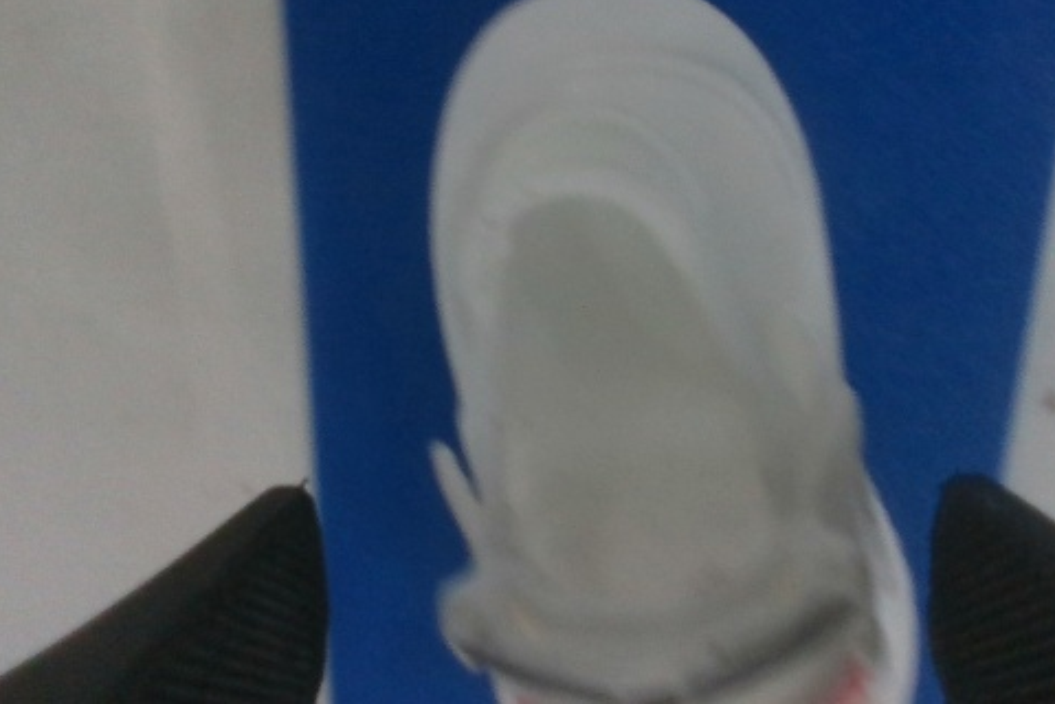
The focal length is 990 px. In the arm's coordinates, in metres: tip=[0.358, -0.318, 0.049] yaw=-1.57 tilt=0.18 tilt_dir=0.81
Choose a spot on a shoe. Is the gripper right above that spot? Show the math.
Shoe: pixel (638, 331)
Spot straight below the gripper: (651, 463)
Gap right in the picture: about -0.001 m
Gap up in the picture: about 0.020 m
Picture right, in the arm's axes = (cos(yaw), sin(yaw)) = (cos(-1.57), sin(-1.57)) = (0.001, -1.000)
Picture up, in the arm's axes = (-sin(yaw), cos(yaw)) = (1.000, 0.001)
Move = gap right * picture right + gap up * picture up = -0.001 * (0.001, -1.000) + 0.020 * (1.000, 0.001) = (0.020, 0.001) m
Goal = tip + move = (0.358, -0.318) + (0.020, 0.001) = (0.378, -0.317) m
Distance to move = sqrt(0.020^2 + 0.001^2) = 0.02002 m
Lined up (within 0.02 m)? 0.02002 >= 0.02, so no
